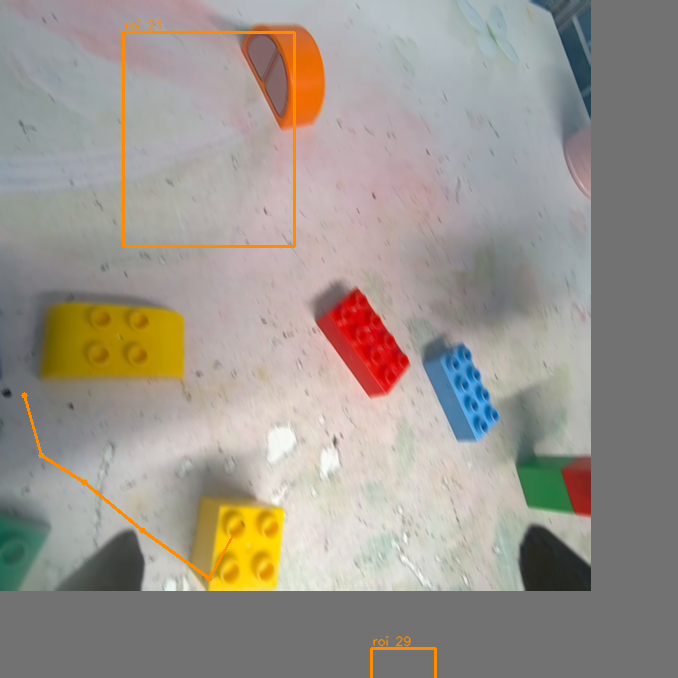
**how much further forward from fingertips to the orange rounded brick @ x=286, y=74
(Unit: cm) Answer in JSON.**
{"result_cm": 24.3}

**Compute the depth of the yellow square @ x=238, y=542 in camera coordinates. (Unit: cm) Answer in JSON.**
{"result_cm": 17.1}

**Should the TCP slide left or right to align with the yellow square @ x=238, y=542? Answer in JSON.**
{"result": "left"}

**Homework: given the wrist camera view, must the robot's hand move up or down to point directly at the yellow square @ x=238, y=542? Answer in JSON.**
{"result": "down"}

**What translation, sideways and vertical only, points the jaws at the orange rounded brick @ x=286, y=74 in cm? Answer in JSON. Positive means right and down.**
{"right_cm": -3.0, "down_cm": -10.6}

